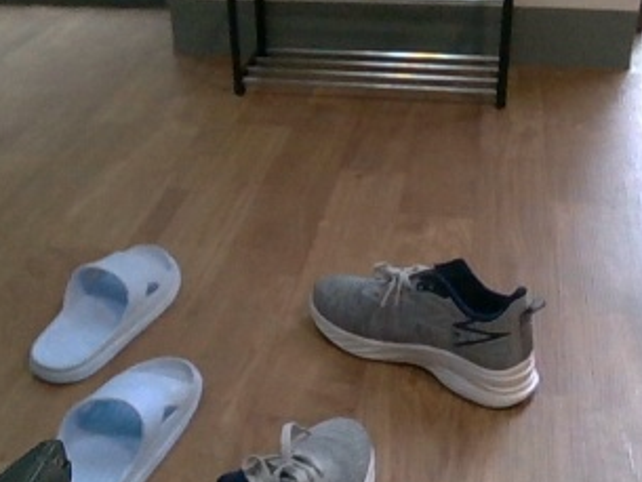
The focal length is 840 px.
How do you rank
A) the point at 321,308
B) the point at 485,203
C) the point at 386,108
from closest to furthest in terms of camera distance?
the point at 321,308, the point at 485,203, the point at 386,108

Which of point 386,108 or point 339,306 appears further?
point 386,108

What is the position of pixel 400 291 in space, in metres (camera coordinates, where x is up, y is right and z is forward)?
(-0.054, 0.085, 0.883)

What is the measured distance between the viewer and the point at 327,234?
118.0cm

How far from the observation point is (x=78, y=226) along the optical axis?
122.2 centimetres

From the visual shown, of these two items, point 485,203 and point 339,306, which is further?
point 485,203

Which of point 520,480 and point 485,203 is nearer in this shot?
point 520,480

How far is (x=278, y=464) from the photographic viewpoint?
65.2 cm

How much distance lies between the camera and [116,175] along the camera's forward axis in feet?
4.487

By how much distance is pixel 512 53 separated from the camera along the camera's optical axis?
1757mm

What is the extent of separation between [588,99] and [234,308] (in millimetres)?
925

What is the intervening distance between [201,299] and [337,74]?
86.9cm

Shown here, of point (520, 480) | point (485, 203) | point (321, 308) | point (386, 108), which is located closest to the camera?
point (520, 480)

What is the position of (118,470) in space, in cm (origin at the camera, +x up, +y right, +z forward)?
(-20.5, -18.0, 74.5)

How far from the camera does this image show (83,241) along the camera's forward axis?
1184 millimetres

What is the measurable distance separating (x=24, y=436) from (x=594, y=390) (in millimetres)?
589

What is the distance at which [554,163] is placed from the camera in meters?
1.373

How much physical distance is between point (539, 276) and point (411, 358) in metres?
0.280

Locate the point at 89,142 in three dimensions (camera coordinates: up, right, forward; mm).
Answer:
(172, -404, 1492)

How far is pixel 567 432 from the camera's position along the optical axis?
32.22 inches

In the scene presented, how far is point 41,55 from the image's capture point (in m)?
1.914

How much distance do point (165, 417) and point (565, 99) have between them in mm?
1114

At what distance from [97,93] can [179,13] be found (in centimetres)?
27.9
